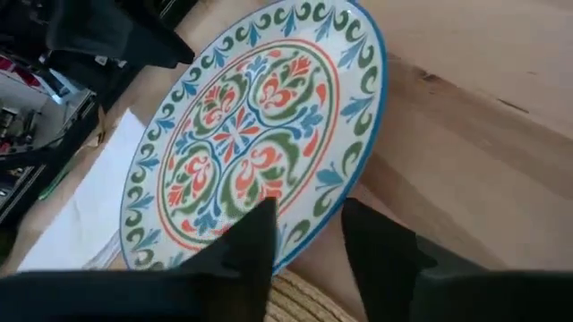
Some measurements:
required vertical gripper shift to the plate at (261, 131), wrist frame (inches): up: 0.5
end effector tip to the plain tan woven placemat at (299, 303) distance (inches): 1.6
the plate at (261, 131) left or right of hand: left
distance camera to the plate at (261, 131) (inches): 6.8
